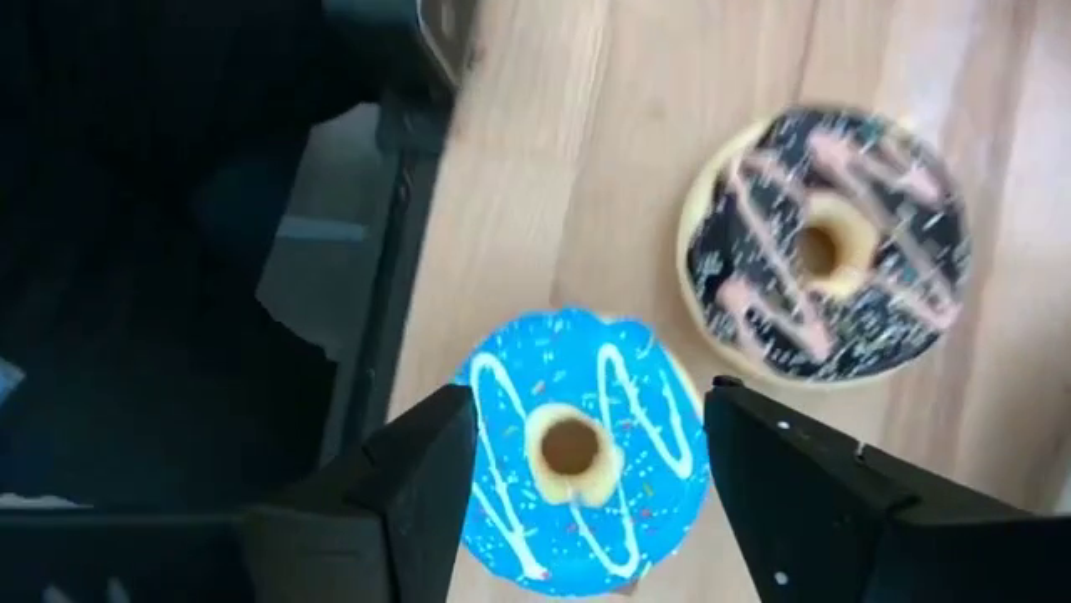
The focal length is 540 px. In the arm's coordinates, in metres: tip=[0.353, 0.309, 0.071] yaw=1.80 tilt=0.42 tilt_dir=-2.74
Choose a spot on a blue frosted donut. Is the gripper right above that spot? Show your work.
Blue frosted donut: at (581, 360)
Where the gripper would land: (587, 379)
Error right in the picture ≈ -0.002 m
Error up in the picture ≈ 0.006 m
Picture right, in the arm's axes = (cos(yaw), sin(yaw)) = (cos(1.80), sin(1.80)) = (-0.227, 0.974)
Picture up, in the arm's axes = (-sin(yaw), cos(yaw)) = (-0.974, -0.227)
Move = error right * picture right + error up * picture up = -0.002 * (-0.227, 0.974) + 0.006 * (-0.974, -0.227) = (-0.005, -0.003) m
Goal = tip + move = (0.353, 0.309) + (-0.005, -0.003) = (0.348, 0.306) m
Distance to move = sqrt((-0.005)^2 + (-0.003)^2) = 0.006 m
Lined up (within 0.02 m)? 0.006 < 0.02, so yes
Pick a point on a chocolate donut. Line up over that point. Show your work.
Chocolate donut: at (824, 243)
Where the gripper would land: (587, 379)
Error right in the picture ≈ 0.071 m
Error up in the picture ≈ 0.040 m
Picture right, in the arm's axes = (cos(yaw), sin(yaw)) = (cos(1.80), sin(1.80)) = (-0.227, 0.974)
Picture up, in the arm's axes = (-sin(yaw), cos(yaw)) = (-0.974, -0.227)
Move = error right * picture right + error up * picture up = 0.071 * (-0.227, 0.974) + 0.040 * (-0.974, -0.227) = (-0.055, 0.060) m
Goal = tip + move = (0.353, 0.309) + (-0.055, 0.060) = (0.298, 0.369) m
Distance to move = sqrt((-0.055)^2 + 0.060^2) = 0.081 m
Lined up before the move (within 0.02 m)? 0.081 >= 0.02, so no
